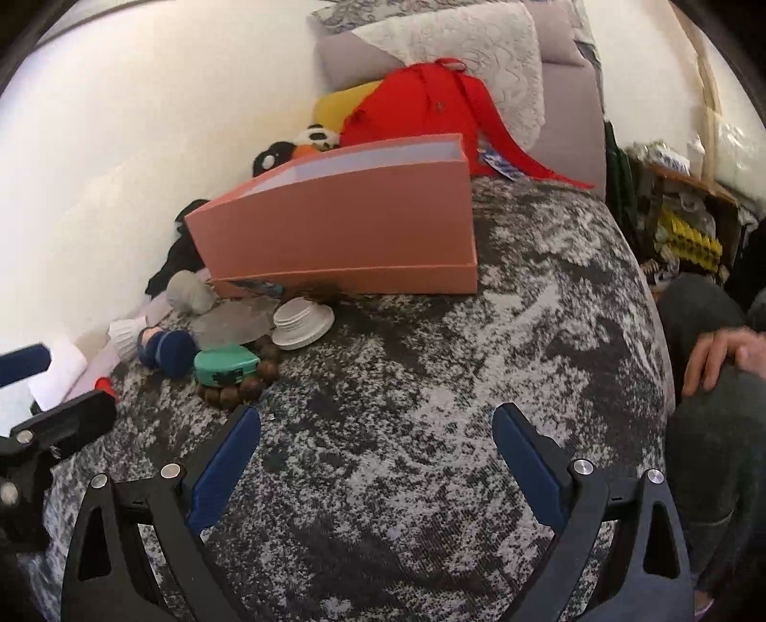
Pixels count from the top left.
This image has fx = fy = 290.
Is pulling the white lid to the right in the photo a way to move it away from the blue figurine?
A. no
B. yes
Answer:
B
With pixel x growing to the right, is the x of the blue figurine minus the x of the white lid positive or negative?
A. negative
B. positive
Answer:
A
